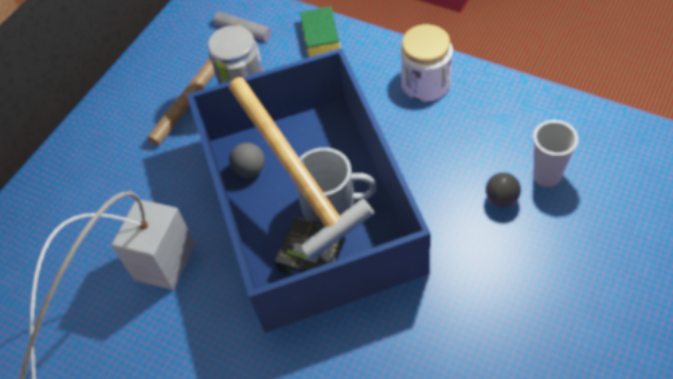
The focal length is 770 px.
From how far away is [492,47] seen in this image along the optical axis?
8.067ft

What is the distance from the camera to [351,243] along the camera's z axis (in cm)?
119.5

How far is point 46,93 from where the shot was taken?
4.660 feet

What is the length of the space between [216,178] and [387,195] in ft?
0.901

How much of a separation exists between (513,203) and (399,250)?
0.228 metres

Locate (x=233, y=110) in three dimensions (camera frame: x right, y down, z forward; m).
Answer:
(-0.170, -0.130, 1.291)

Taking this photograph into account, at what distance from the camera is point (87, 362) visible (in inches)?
44.56

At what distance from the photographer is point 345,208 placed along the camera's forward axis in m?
1.194

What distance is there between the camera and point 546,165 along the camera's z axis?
1169 millimetres

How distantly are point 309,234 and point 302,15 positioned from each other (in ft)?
1.559

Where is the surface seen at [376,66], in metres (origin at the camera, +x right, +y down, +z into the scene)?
(0.073, -0.223, 1.399)

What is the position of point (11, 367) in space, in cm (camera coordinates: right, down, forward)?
(-46.5, 25.5, 113.9)

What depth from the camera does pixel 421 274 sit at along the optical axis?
1.148 m

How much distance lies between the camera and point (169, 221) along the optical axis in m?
1.123

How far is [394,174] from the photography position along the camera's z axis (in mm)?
1134
